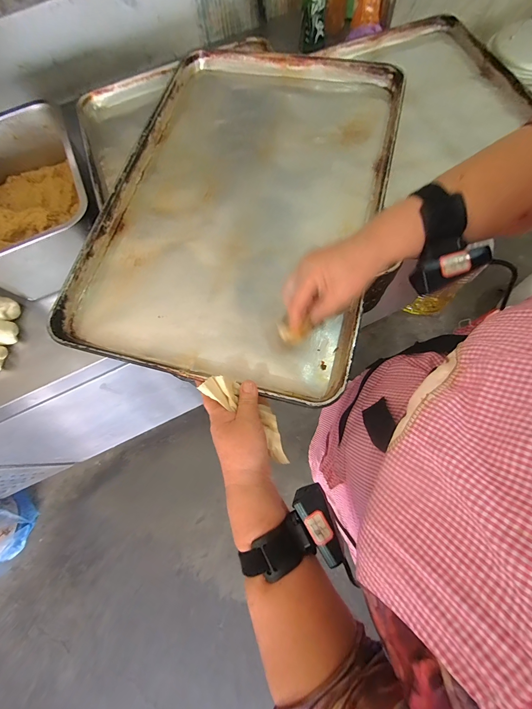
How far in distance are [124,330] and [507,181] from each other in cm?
45.0

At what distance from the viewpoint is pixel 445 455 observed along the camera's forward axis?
0.20 metres

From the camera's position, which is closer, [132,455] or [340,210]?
[340,210]

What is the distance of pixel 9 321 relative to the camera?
59.8 cm

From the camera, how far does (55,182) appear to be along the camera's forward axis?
65.9 centimetres

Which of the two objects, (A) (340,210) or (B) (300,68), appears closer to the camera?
(A) (340,210)

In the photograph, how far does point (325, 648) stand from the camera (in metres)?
0.24

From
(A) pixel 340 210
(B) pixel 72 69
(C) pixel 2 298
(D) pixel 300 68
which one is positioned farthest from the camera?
(B) pixel 72 69

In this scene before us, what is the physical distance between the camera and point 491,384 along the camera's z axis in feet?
0.68

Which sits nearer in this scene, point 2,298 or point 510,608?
point 510,608

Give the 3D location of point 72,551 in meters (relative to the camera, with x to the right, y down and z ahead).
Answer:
(-0.778, 0.791, 1.190)

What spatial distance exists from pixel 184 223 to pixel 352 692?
549 mm

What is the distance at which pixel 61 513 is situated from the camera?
48.86 inches

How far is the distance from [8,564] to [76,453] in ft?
2.00

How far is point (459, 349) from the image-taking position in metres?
0.26

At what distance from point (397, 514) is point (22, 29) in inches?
48.98

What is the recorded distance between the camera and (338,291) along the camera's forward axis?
1.049 feet

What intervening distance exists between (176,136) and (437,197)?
471 millimetres

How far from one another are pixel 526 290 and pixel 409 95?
0.95 m

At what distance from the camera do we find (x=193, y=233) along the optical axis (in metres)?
0.46

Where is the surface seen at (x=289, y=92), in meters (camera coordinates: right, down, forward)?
(0.044, -0.485, 0.548)

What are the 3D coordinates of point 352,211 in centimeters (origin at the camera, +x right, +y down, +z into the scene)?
(13.1, -21.5, 44.7)

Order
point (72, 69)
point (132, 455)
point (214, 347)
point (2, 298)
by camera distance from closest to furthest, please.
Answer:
point (214, 347) → point (2, 298) → point (72, 69) → point (132, 455)
